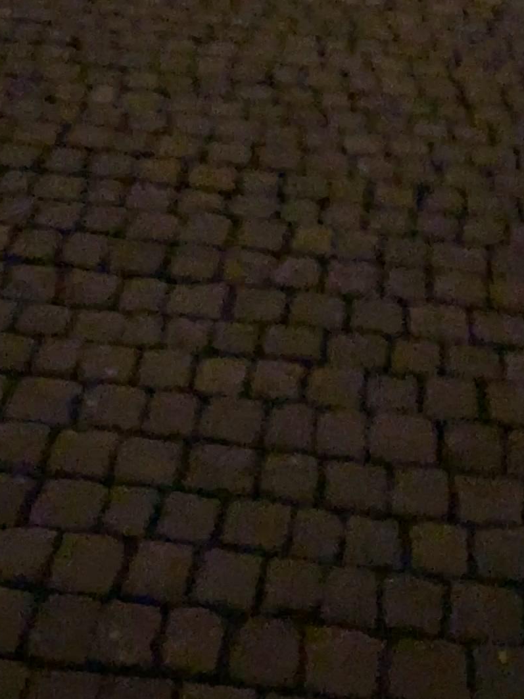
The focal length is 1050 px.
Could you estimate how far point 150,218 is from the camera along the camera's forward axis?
217cm

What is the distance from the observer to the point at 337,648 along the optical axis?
1439 millimetres

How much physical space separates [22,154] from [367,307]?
2.96 ft

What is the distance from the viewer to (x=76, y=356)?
1868 mm

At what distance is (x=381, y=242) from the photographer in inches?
83.2

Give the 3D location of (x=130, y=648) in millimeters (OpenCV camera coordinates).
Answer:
(-179, 406, 1441)

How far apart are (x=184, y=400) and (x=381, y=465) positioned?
0.35 meters

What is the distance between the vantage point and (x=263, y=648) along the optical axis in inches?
57.1

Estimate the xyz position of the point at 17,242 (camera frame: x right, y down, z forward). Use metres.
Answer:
(-0.49, -0.21, 2.11)

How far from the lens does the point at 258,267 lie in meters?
2.05

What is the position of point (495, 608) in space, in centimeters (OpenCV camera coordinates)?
(34, 37, 151)

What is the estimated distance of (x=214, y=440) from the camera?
173 cm

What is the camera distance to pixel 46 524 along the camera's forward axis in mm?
1598

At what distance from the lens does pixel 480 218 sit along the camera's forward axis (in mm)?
2197
